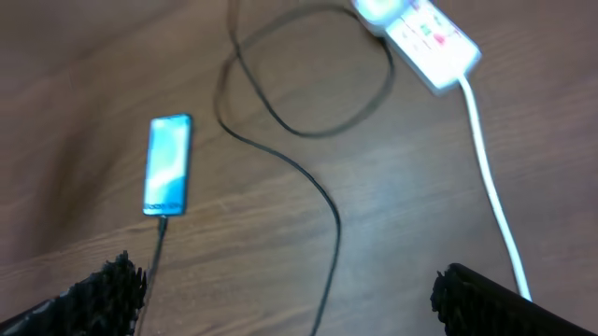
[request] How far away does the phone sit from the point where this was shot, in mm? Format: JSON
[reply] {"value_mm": 460}
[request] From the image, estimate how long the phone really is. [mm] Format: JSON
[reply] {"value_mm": 159}
